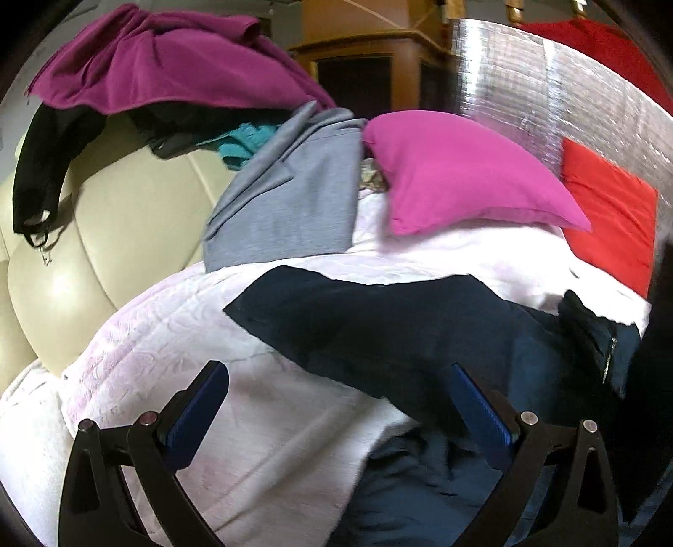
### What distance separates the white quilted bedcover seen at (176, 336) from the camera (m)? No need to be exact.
About 0.29 m from the camera.

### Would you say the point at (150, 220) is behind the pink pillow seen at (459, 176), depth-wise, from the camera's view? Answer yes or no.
Yes

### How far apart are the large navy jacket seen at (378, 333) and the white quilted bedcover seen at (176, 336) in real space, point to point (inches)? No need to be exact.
approx 10 in

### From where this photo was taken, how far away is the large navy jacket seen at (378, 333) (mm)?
215 mm from the camera.

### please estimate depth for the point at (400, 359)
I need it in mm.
Depth: 183 mm.

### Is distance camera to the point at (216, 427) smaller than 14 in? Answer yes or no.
Yes

